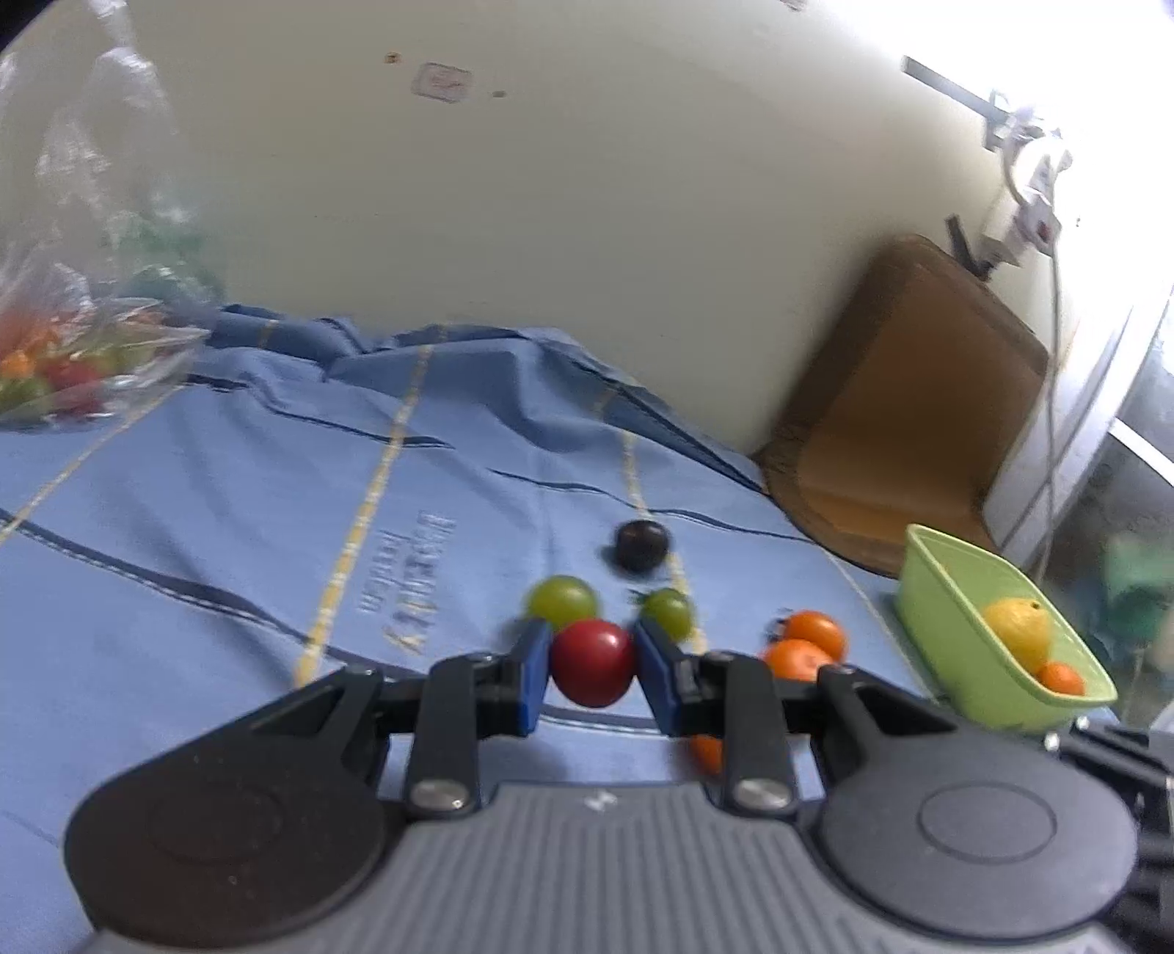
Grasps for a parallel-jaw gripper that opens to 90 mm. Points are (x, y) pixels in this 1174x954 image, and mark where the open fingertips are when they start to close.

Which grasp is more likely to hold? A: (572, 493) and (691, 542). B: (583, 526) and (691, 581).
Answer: B

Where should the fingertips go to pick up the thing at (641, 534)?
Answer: [[587, 535], [687, 574]]

